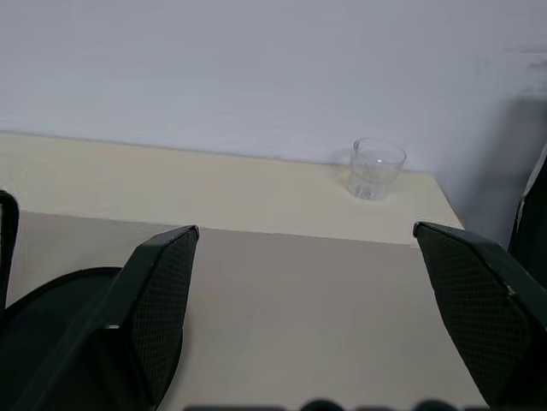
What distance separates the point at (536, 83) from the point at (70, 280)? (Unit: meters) 0.775 meters
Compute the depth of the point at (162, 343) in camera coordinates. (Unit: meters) 0.075 meters
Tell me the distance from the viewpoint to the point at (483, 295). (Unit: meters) 0.071 meters
